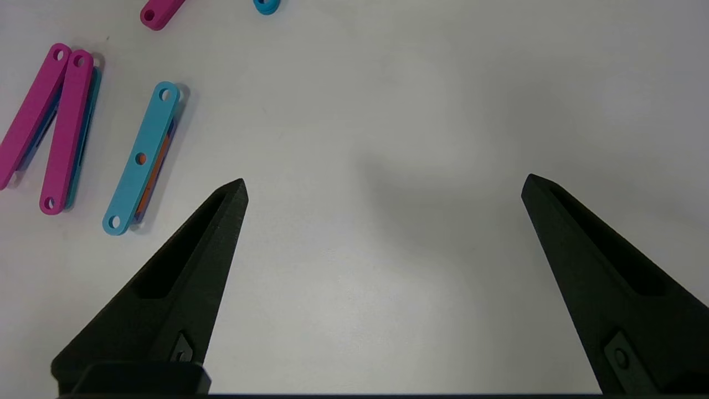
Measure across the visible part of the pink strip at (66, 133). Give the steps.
Actual size ≈ 12.8 cm
Endpoints: (50, 214), (83, 50)
Apparent size = √((83 - 50)² + (214 - 50)²) = 167 px
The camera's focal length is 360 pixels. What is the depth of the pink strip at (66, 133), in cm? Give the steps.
Distance from the camera = focal length × actual size / apparent size = 360 × 12.8 / 167 = 27.6 cm
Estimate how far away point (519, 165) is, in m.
0.226
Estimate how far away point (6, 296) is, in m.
0.288
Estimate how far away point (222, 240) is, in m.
0.103
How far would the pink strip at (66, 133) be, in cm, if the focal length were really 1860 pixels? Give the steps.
Distance from the camera = focal length × actual size / apparent size = 1860 × 12.8 / 167 = 142.6 cm
